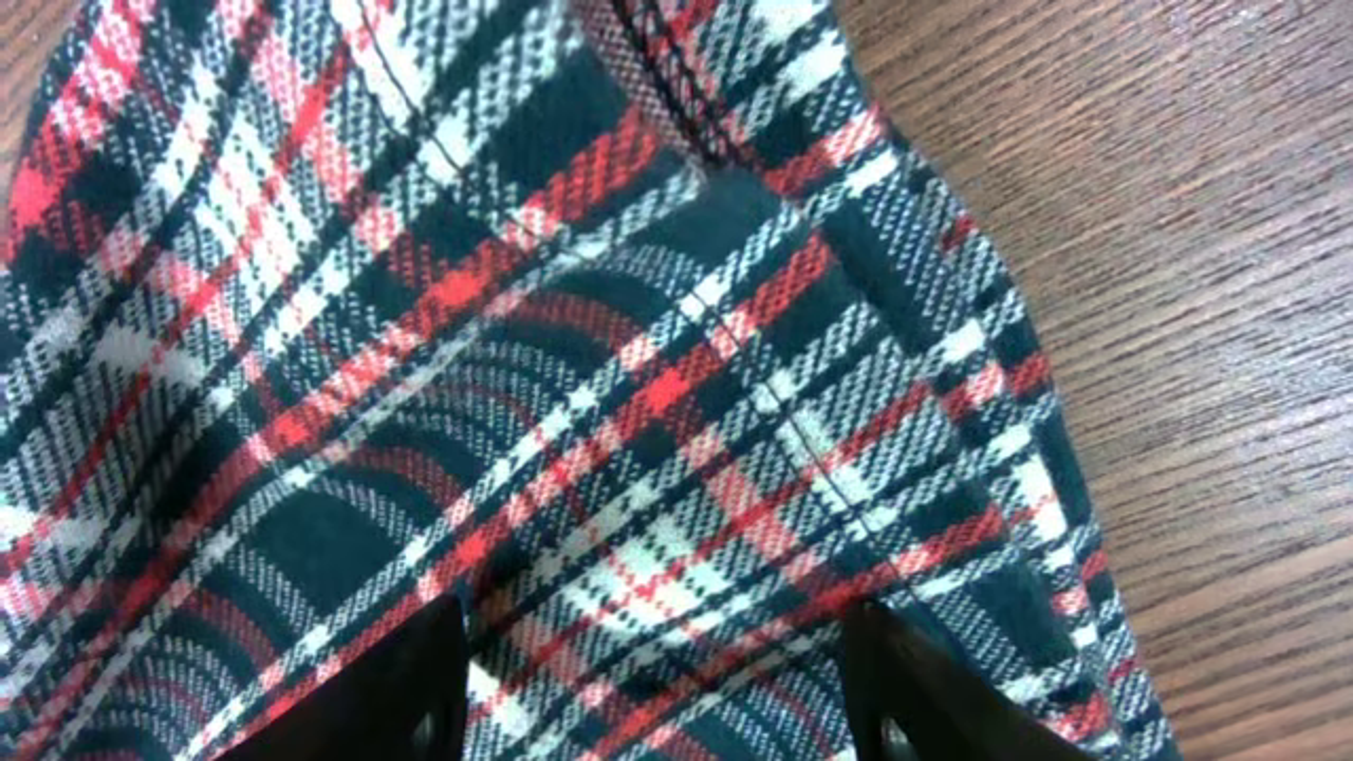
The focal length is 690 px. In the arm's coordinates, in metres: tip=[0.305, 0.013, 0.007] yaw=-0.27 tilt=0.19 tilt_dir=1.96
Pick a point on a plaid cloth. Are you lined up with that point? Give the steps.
Plaid cloth: pixel (519, 318)
Spot straight below the gripper: (672, 610)
Error right in the picture: about -0.020 m
Error up in the picture: about 0.043 m
Picture right, in the arm's axes = (cos(yaw), sin(yaw)) = (cos(-0.27), sin(-0.27)) = (0.964, -0.267)
Picture up, in the arm's axes = (-sin(yaw), cos(yaw)) = (0.267, 0.964)
Move = error right * picture right + error up * picture up = -0.020 * (0.964, -0.267) + 0.043 * (0.267, 0.964) = (-0.008, 0.047) m
Goal = tip + move = (0.305, 0.013) + (-0.008, 0.047) = (0.297, 0.060) m
Distance to move = sqrt((-0.008)^2 + 0.047^2) = 0.048 m
Lined up (within 0.02 m)? 0.048 >= 0.02, so no
